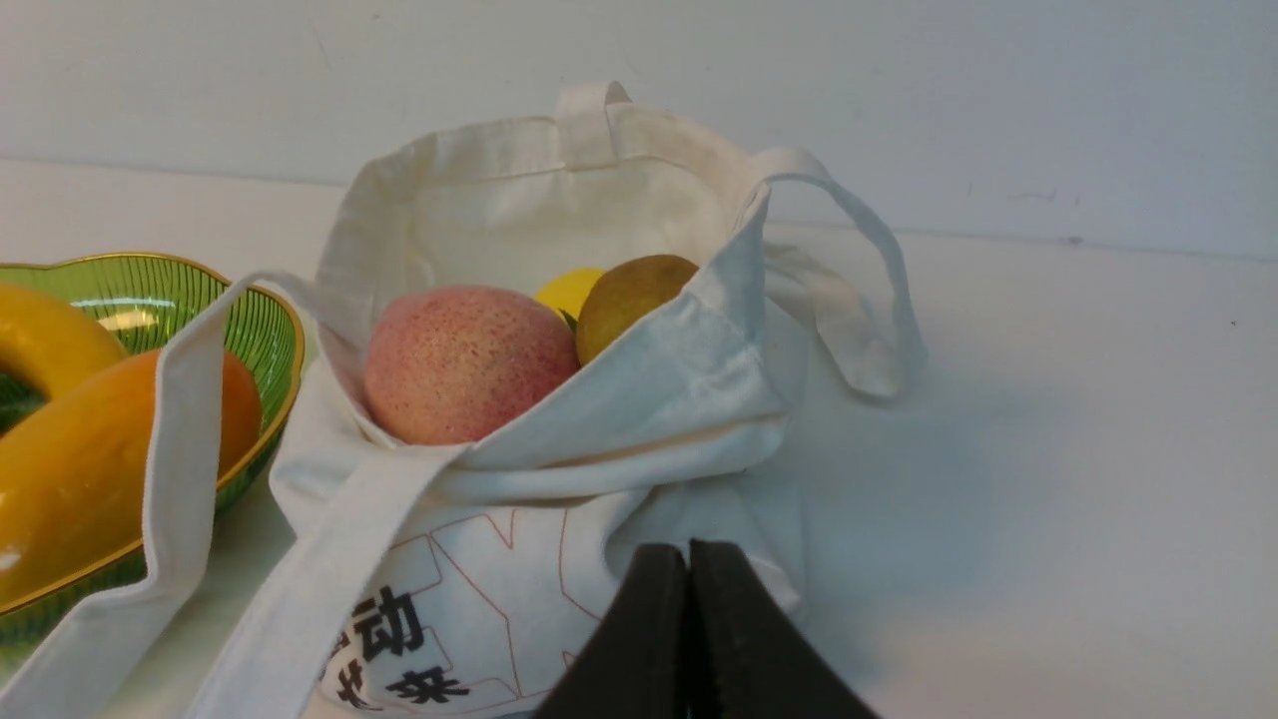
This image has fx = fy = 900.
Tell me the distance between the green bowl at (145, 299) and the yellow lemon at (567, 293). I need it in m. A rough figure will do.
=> 0.22
